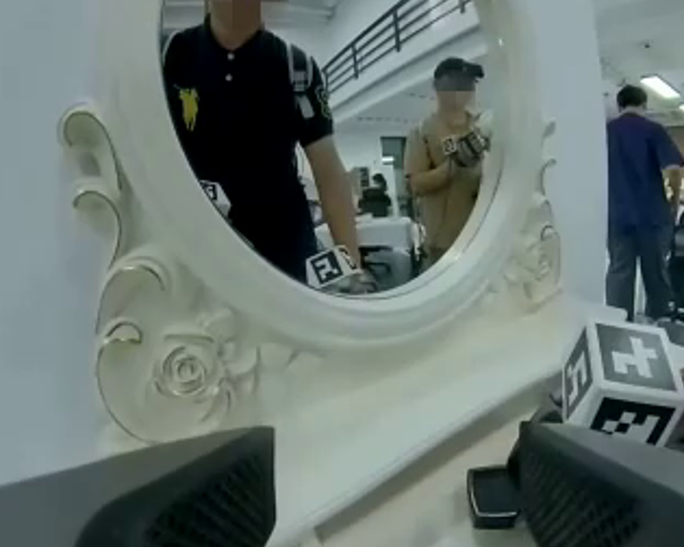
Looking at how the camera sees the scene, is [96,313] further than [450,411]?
No

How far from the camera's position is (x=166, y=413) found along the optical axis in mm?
286

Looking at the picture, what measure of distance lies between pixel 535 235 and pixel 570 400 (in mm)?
362

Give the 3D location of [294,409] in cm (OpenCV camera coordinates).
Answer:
(-5.6, 15.0, 35.5)

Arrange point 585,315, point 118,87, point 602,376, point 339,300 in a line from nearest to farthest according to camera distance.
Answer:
point 602,376 → point 118,87 → point 339,300 → point 585,315

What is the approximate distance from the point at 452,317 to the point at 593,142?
590 millimetres

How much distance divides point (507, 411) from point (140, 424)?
0.439 m

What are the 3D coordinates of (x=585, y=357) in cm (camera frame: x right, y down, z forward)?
(16.1, 5.8, 17.9)

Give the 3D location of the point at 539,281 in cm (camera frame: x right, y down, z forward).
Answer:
(33.0, 1.4, 48.9)

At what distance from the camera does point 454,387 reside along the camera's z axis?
355 mm

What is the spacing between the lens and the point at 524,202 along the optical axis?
442 mm

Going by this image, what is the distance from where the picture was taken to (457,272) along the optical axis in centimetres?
41.9

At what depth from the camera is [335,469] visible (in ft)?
0.891

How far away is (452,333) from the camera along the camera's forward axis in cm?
43.4

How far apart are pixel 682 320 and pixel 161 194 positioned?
3.512m

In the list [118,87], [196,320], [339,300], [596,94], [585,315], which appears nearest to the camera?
[118,87]

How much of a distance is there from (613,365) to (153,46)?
42.0cm

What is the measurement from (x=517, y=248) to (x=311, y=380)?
0.357m

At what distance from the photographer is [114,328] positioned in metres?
0.265

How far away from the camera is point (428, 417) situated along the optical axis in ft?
1.035

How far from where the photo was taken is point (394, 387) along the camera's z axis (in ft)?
1.243

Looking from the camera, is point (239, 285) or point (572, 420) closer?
point (572, 420)

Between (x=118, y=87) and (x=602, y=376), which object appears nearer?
(x=602, y=376)
